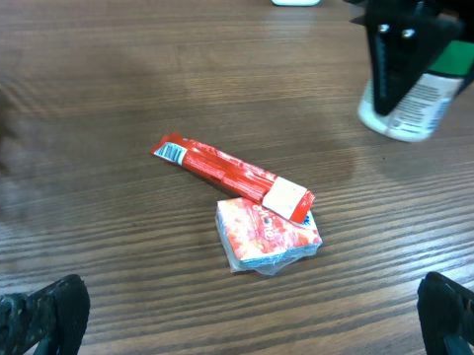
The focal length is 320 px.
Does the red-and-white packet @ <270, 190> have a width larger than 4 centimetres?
no
